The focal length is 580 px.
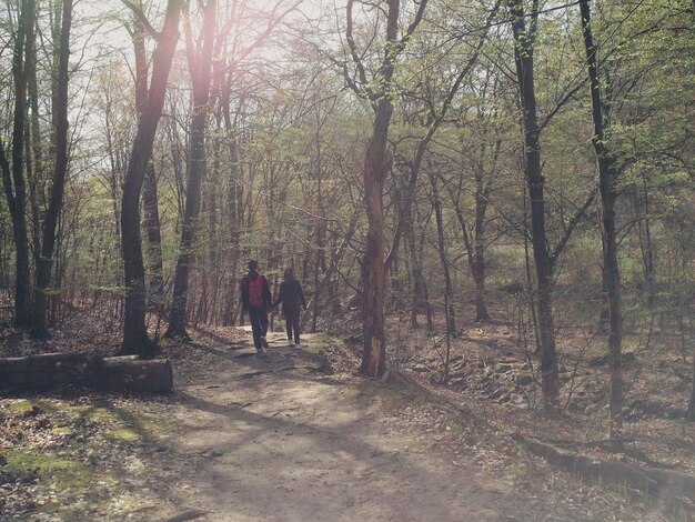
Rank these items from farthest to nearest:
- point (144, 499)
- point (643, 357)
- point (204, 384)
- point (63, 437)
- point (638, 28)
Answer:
point (643, 357) > point (204, 384) > point (638, 28) > point (63, 437) > point (144, 499)

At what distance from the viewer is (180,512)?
5250 millimetres

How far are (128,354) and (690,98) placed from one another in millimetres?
10955

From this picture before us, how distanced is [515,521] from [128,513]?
338 centimetres

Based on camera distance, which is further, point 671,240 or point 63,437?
point 671,240

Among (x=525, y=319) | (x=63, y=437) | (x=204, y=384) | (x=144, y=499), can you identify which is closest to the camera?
(x=144, y=499)

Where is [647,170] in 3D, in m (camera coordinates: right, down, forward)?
(5.22, -1.57, 10.15)

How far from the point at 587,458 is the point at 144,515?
4403 mm

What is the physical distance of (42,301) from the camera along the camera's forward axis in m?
14.3

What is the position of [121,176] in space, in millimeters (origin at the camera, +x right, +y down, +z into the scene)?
(-7732, -2907, 19984)

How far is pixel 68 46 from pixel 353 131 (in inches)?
304

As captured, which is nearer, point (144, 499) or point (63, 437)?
point (144, 499)

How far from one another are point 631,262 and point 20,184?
1495cm

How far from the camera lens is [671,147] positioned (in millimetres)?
8461

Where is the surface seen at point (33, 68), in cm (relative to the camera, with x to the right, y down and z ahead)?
(-797, -490, 1484)

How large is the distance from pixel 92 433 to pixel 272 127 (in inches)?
439

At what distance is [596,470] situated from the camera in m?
5.88

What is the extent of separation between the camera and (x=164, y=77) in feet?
37.9

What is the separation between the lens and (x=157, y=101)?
11.3 m

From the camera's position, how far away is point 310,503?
5.59 m

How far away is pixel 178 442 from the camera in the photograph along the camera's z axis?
23.7 feet

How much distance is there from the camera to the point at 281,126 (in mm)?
16391
